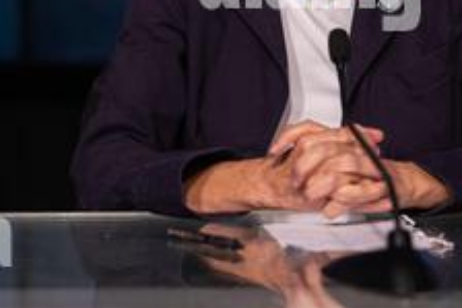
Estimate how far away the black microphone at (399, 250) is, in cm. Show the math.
Opposite edges: (330, 31), (420, 293)
Physical span across the view ≈ 28.6 cm
Apparent span = √((420 - 330)² + (293 - 31)²) = 277 px
Focal length ≈ 1590 px
Depth = focal length · physical span / apparent span = 1590 · 28.6 / 277 = 164.2 cm
